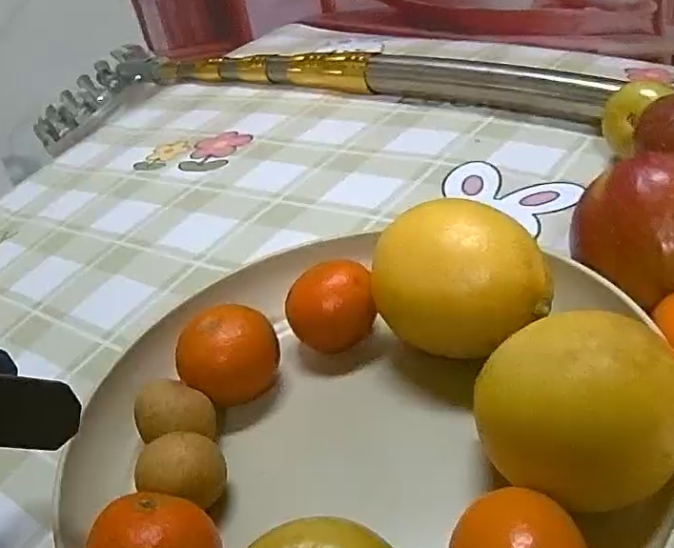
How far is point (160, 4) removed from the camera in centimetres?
94.1

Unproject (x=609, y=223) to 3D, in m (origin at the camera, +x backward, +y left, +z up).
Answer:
(-0.239, -0.095, 0.021)

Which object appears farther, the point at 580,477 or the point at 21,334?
the point at 21,334

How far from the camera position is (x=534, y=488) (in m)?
0.175

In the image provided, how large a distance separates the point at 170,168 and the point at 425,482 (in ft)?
1.050

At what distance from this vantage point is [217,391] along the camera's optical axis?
0.241 m

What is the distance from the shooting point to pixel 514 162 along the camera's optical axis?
1.239ft

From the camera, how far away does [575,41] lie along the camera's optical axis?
704mm

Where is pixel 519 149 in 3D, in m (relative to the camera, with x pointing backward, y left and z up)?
(-0.389, -0.101, 0.073)

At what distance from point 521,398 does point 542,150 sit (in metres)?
0.245

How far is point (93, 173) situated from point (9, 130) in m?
1.073

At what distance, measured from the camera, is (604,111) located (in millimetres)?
349

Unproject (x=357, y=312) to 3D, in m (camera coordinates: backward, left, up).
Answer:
(-0.253, -0.007, -0.013)

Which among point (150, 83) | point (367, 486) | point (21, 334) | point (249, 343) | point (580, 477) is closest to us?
point (580, 477)

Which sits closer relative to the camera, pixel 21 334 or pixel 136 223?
pixel 21 334

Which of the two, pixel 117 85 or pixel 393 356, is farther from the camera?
pixel 117 85

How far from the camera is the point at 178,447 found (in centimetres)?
21.1

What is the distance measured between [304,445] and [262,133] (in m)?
0.293

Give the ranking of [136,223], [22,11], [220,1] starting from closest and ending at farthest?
1. [136,223]
2. [220,1]
3. [22,11]

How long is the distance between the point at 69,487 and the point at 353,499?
92 mm

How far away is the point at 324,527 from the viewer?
0.133 m

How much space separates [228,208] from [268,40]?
0.370 m

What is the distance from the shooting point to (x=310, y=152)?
1.428ft
